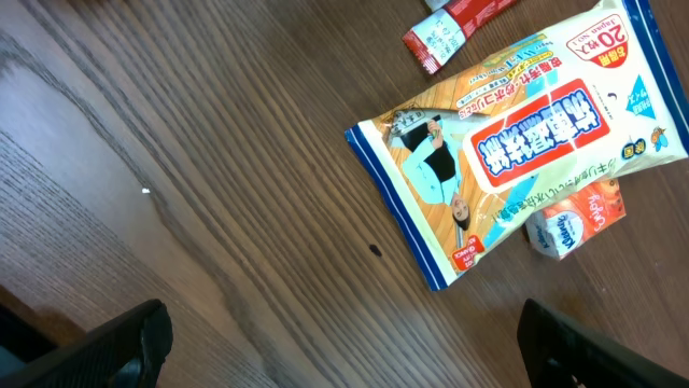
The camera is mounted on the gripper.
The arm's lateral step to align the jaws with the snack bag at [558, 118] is 144 mm right.
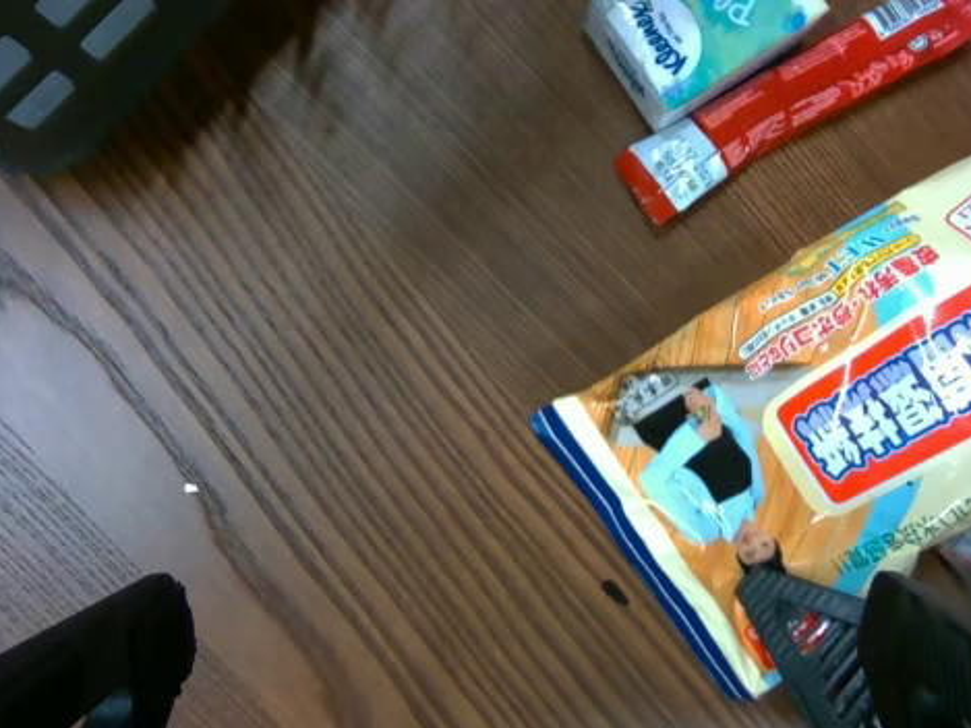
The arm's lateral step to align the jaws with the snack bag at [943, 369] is 141 mm right.
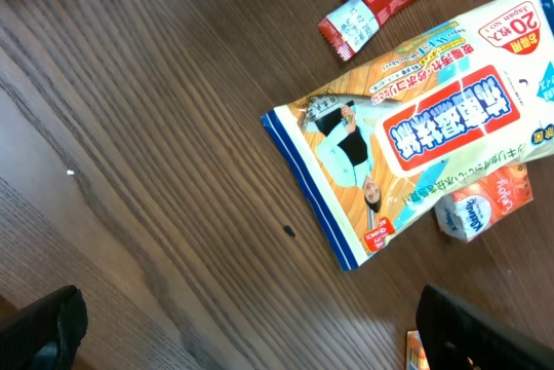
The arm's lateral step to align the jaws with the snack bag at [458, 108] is 145 mm right.
